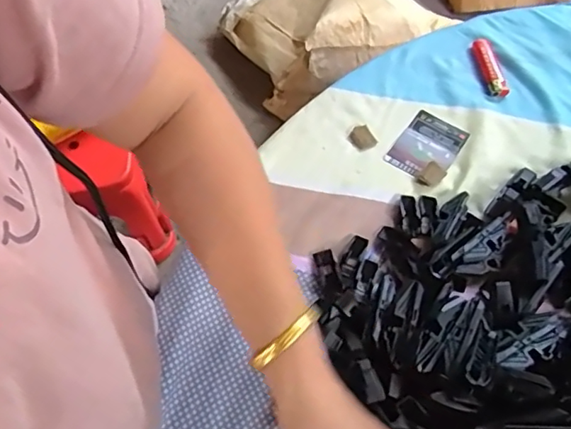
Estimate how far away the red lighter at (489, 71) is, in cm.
62.2
